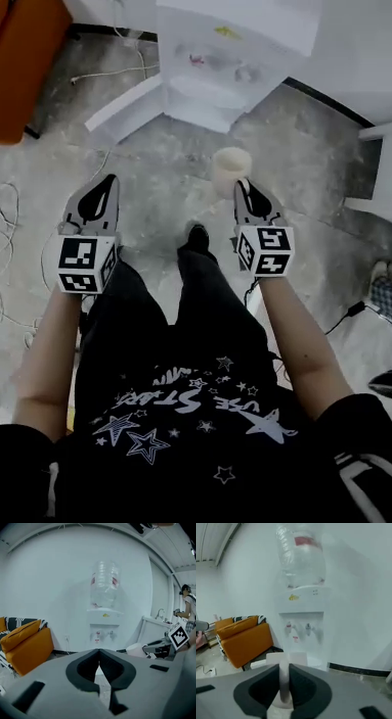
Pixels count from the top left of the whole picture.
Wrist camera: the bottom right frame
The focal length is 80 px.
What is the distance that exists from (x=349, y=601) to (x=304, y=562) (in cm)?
45.0

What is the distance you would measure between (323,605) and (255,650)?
1.001 meters

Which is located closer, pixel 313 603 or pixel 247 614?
pixel 313 603

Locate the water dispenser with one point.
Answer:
[304,613]

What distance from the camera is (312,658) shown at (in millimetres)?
428

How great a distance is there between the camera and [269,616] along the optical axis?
1.041m

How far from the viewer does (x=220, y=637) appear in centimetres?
57.9

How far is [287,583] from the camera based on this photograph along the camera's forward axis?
0.439 m

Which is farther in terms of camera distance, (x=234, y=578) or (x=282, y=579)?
(x=234, y=578)

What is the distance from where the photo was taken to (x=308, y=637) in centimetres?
41.1

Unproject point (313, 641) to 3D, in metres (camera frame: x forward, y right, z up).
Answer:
(0.397, 0.105, -0.107)

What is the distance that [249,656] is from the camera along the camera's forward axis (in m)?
0.835

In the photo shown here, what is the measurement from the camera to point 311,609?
1.059ft

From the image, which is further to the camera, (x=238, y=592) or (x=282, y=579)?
(x=238, y=592)

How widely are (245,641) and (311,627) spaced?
2.692 ft

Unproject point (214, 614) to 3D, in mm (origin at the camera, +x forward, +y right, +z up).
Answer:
(1700, -2505, 254)

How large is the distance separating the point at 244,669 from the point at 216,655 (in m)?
1.345

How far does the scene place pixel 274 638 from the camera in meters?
1.157
